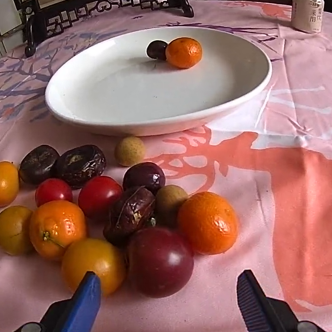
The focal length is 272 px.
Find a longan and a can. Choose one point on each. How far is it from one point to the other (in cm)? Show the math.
Longan: at (130, 150), depth: about 21.1 cm
Can: at (307, 11), depth: about 36.9 cm
Offset across the image: about 43.9 cm
Depth offset = 36.9 - 21.1 = 15.8 cm
Straight-line distance = sqrt(offset across the image^2 + depth offset^2) = sqrt(43.9^2 + 15.8^2) = 46.7 cm
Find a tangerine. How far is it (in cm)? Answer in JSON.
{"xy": [183, 53], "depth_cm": 28.5}
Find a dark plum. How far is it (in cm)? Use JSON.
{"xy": [156, 49], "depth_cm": 31.2}
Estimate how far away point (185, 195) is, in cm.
17.8
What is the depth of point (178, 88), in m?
0.28
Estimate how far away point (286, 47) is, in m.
0.34
